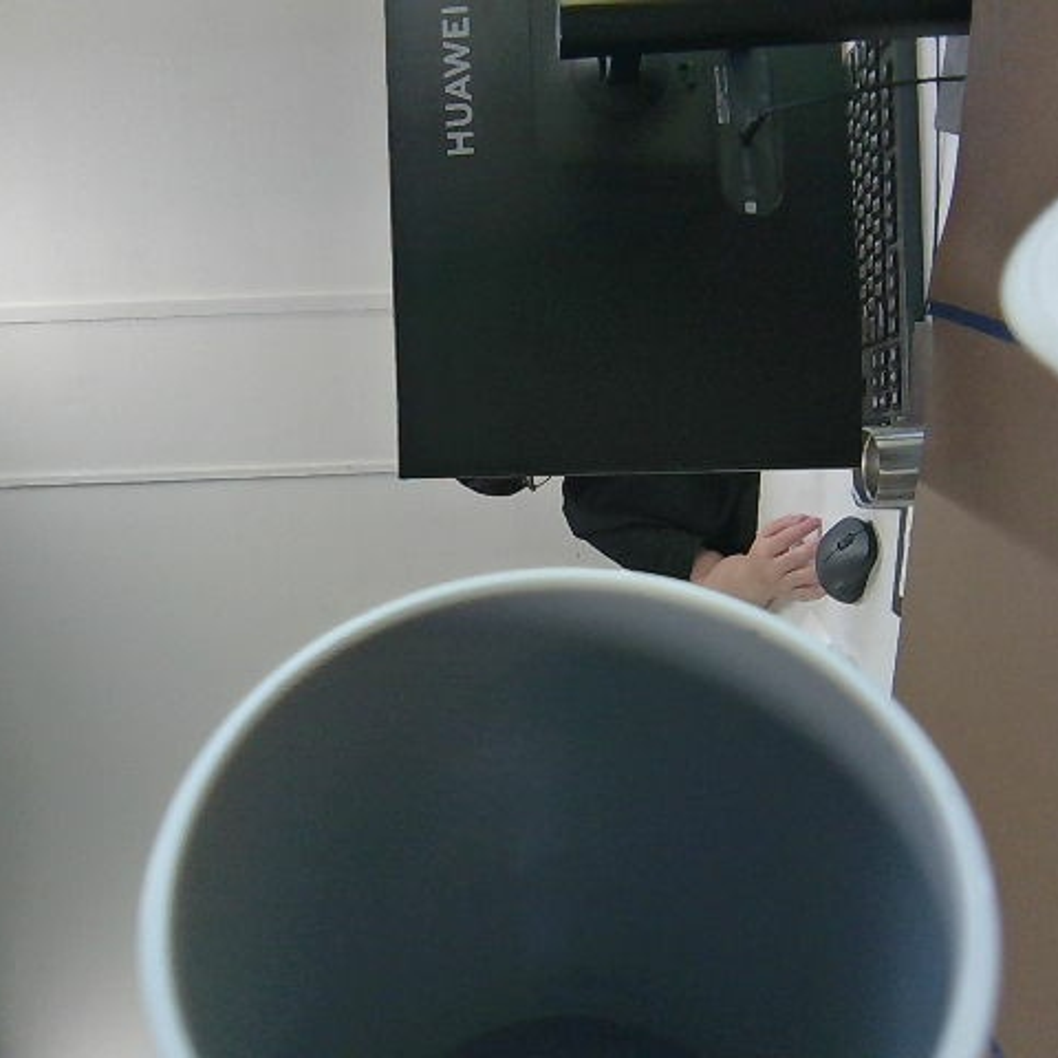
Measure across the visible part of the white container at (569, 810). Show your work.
True size: about 8.1 cm
Edges: (168, 814), (970, 814)
Apparent size = 970 - 168 = 802 px
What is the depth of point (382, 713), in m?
0.13
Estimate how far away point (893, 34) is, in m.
0.63
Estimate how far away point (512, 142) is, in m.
0.69
